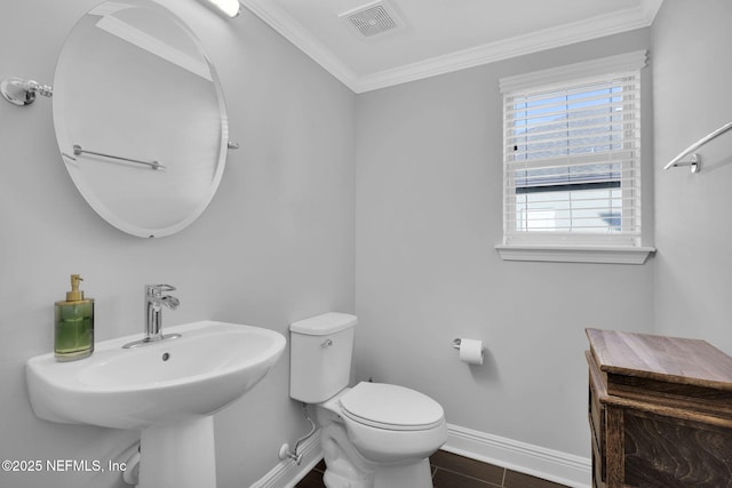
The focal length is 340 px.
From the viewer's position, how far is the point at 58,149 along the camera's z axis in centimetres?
93

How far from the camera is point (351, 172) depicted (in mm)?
2346

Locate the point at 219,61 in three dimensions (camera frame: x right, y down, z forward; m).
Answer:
(-0.60, -0.75, 1.41)

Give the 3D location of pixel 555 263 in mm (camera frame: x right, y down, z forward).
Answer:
(1000, 103, 1818)

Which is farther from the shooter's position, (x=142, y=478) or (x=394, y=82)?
(x=394, y=82)

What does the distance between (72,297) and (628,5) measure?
2.48m

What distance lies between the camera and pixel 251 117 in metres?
1.55

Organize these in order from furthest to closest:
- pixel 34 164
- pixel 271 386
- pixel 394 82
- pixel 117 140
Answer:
pixel 394 82
pixel 271 386
pixel 117 140
pixel 34 164

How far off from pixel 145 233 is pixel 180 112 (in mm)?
462

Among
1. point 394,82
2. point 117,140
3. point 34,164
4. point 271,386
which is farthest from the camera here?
point 394,82

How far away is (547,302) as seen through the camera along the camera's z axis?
6.01 feet

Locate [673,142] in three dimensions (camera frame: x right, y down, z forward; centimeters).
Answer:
(122, -40, 137)

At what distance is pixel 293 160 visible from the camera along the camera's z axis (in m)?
1.80

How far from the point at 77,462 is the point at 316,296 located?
1173 millimetres

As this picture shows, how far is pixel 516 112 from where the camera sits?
1.94 m

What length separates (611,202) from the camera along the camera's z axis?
1742 millimetres

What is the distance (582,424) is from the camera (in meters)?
1.74

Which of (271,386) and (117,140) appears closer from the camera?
(117,140)

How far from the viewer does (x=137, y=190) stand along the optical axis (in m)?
1.12

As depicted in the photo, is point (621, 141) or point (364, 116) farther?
point (364, 116)

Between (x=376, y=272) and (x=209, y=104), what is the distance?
139 cm

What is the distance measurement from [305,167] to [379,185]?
22.9 inches

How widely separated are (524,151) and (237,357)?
1.77 metres
